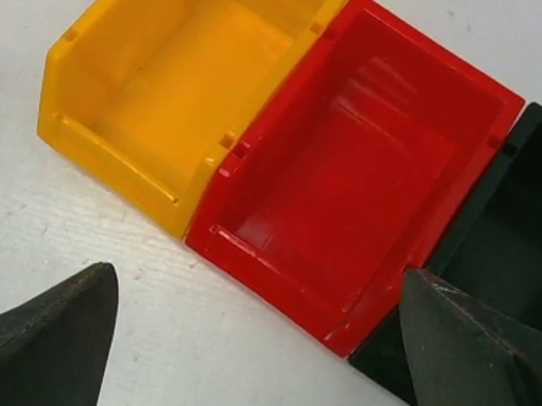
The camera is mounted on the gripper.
How far is the spot at pixel (140, 285) from me, looking through this camera? Use a full sentence. From the viewpoint of this photo, the spot at pixel (140, 285) is 373 mm away.
How far is the spot at pixel (231, 328) from me, looking through this camera? Use a full sentence. In camera coordinates, the spot at pixel (231, 328) has a depth of 368 mm.
Of the spot at pixel (181, 390) and the spot at pixel (204, 29), which sits deeper in the scene? Use a full sentence. For the spot at pixel (181, 390) versus the spot at pixel (204, 29), the deeper object is the spot at pixel (204, 29).
what is distance between the spot at pixel (2, 278) and the spot at pixel (516, 143)
Use a full sentence. The spot at pixel (2, 278) and the spot at pixel (516, 143) sit about 329 mm from each other.
Depth reading at the spot at pixel (516, 143)? Use a full sentence. The range from the camera to the spot at pixel (516, 143) is 317 mm.
